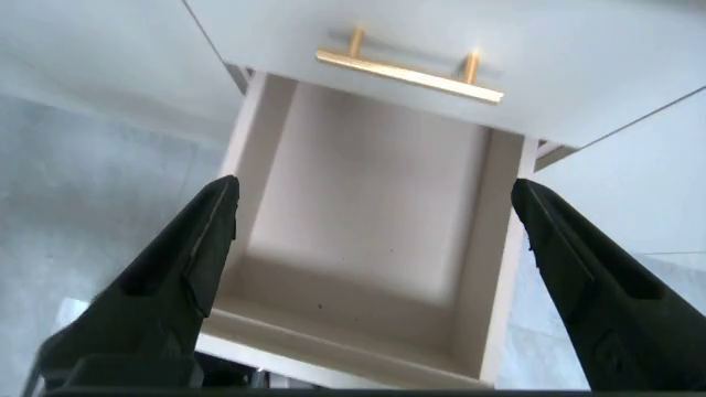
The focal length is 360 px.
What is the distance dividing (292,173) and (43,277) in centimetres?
81.3

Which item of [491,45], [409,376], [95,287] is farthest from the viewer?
[95,287]

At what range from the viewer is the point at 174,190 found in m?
0.935

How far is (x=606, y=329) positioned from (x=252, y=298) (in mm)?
520

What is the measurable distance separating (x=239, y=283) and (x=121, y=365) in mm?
501

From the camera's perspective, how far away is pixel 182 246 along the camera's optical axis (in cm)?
9.0

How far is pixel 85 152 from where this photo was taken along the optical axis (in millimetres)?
952

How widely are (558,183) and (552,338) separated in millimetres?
574

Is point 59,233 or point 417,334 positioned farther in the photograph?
point 59,233

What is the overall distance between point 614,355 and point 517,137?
0.401m

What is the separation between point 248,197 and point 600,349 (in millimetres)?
456

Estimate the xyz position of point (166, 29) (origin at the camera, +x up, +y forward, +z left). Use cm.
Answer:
(16.2, 34.5, 17.9)

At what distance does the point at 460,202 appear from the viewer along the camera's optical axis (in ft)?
1.919

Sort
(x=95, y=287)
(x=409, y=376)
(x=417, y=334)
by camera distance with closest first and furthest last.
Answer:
(x=409, y=376) → (x=417, y=334) → (x=95, y=287)

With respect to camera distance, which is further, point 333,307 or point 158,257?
point 333,307

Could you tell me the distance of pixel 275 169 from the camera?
1.850ft

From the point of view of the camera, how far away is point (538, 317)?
912 mm

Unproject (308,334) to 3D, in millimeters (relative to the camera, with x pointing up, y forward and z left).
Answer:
(-156, 407, 49)

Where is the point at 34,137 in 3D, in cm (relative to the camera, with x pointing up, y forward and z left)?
(16.0, 95.8, 84.7)

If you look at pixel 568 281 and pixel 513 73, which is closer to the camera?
pixel 568 281

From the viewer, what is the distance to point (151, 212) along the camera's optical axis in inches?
36.48

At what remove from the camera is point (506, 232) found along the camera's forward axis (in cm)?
41.3

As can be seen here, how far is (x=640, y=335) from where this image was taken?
0.069m
